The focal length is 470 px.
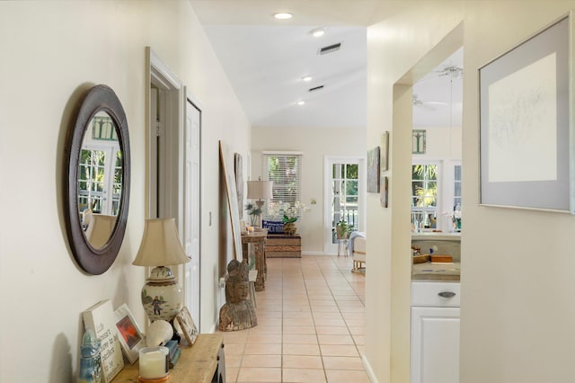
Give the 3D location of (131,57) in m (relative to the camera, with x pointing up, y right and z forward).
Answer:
(0.59, -0.69, 2.09)

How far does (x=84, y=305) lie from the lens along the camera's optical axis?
158 cm

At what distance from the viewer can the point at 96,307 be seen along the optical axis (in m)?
1.62

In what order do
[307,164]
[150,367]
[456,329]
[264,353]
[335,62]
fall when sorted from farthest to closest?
1. [307,164]
2. [335,62]
3. [264,353]
4. [456,329]
5. [150,367]

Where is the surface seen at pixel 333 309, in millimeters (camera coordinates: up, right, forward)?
(-1402, 549, 5590)

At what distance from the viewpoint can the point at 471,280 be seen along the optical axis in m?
1.67

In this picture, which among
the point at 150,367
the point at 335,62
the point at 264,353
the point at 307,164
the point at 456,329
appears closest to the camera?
the point at 150,367

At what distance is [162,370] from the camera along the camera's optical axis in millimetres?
1646

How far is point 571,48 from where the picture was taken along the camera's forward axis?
1.08 metres

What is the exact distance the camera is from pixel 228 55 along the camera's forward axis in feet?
15.7

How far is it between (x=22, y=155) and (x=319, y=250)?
914 cm

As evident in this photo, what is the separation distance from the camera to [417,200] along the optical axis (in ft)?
31.9

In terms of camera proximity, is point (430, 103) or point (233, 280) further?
point (430, 103)

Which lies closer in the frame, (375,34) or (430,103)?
(375,34)

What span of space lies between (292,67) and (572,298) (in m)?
4.92

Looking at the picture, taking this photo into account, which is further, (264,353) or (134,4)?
(264,353)

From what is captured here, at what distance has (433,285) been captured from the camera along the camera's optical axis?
2875 mm

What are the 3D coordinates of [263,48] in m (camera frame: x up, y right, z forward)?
(1.42, -0.24, 4.71)

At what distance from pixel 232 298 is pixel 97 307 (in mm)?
3277

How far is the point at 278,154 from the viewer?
33.3 ft

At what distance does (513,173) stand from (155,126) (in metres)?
2.35

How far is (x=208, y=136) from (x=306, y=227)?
612cm

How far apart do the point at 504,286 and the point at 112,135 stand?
1.45 meters
